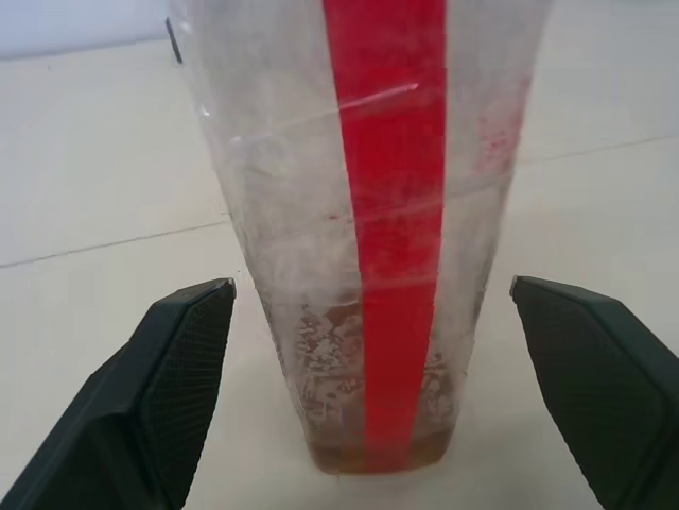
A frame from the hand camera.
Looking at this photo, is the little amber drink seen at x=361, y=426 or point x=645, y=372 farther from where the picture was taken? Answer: The little amber drink seen at x=361, y=426 sits farther back.
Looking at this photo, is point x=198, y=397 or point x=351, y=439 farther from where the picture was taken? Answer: Point x=351, y=439 sits farther back.
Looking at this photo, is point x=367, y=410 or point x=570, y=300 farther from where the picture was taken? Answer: Point x=367, y=410 sits farther back.
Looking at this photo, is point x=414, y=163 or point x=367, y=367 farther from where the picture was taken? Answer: Point x=367, y=367 sits farther back.
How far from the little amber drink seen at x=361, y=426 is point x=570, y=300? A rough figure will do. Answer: About 57 mm, straight-line.
